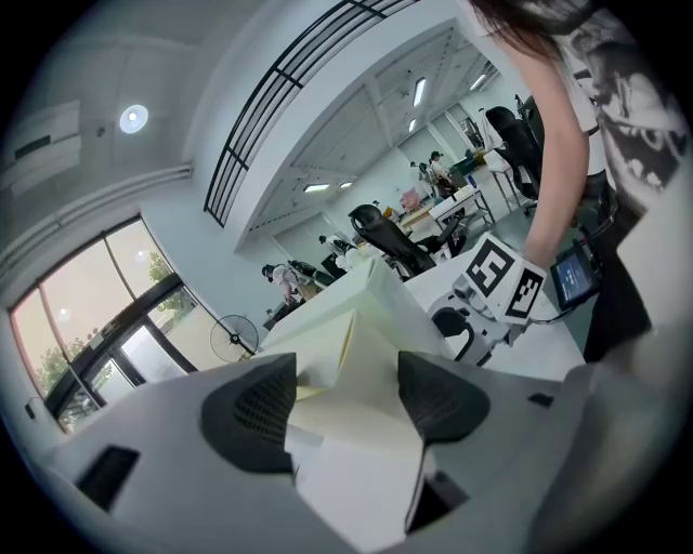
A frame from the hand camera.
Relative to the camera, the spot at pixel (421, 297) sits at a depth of 0.55 m.
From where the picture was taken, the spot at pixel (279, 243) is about 4.08 m away.
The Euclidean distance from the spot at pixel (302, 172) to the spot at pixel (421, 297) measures 3.15 m.
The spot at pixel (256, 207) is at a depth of 2.38 m.
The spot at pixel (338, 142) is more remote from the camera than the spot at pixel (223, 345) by 0.58 m.
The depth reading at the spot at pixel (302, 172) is 2.72 m.
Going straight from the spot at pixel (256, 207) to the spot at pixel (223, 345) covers 2.39 m.
